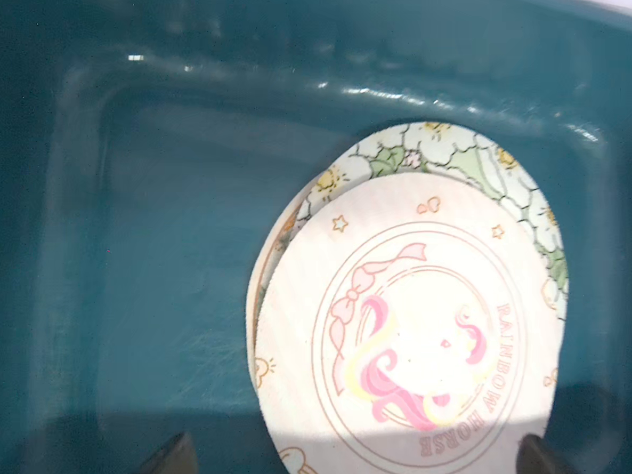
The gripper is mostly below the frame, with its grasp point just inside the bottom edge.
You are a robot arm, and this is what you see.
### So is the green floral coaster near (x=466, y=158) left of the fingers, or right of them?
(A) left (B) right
B

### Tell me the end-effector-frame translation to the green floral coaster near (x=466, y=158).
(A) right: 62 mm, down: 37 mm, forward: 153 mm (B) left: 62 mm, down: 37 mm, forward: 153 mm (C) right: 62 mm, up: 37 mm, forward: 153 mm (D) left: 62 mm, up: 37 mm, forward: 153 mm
C

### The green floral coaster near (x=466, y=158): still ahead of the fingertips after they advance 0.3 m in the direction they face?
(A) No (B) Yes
A

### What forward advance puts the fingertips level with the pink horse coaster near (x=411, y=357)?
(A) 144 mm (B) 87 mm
B

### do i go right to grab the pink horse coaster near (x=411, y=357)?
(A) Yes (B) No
A

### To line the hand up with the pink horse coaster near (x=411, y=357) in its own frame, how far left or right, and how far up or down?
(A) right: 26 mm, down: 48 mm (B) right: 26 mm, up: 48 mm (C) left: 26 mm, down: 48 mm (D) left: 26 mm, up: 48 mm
A

